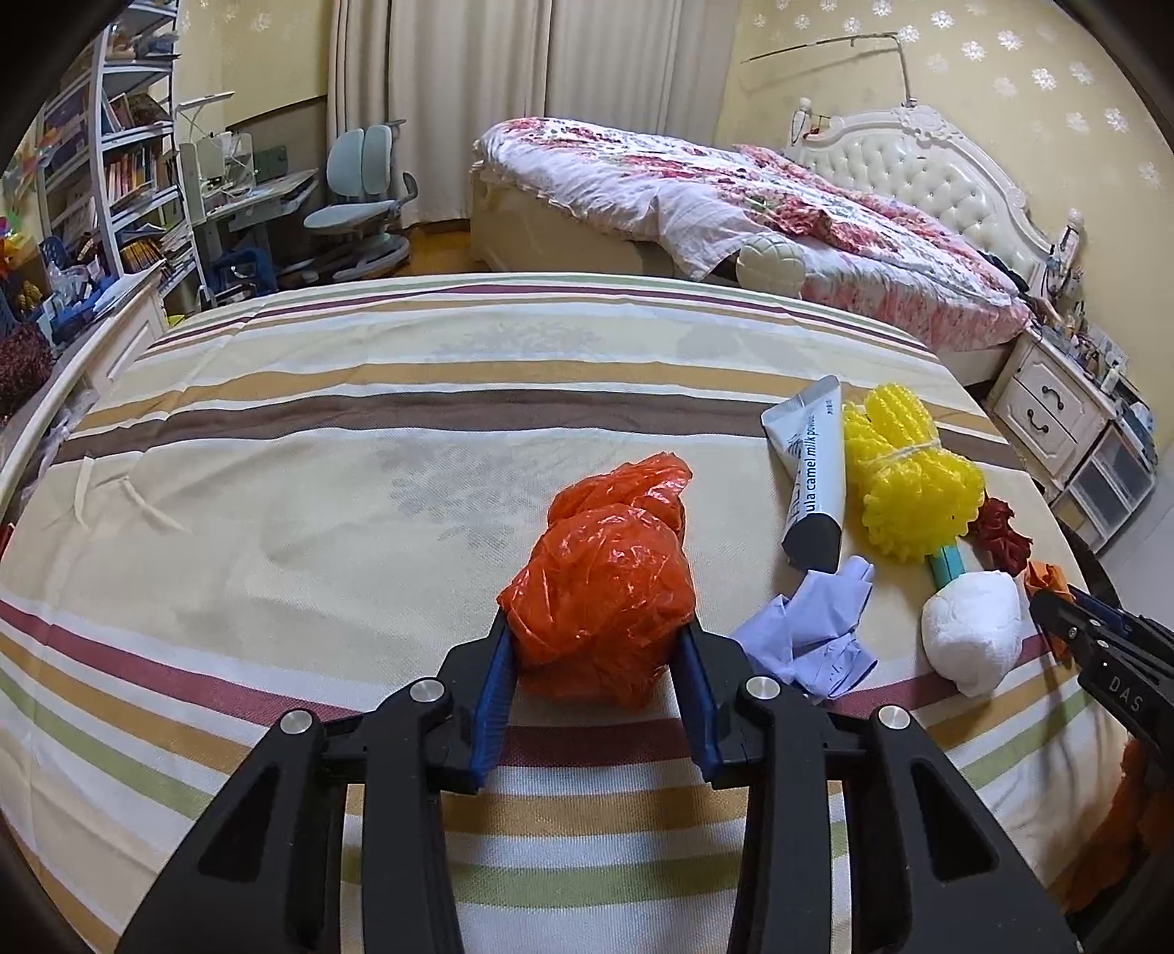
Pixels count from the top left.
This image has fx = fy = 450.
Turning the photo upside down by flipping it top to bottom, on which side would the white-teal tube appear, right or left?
right
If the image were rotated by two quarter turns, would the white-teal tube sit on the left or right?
left
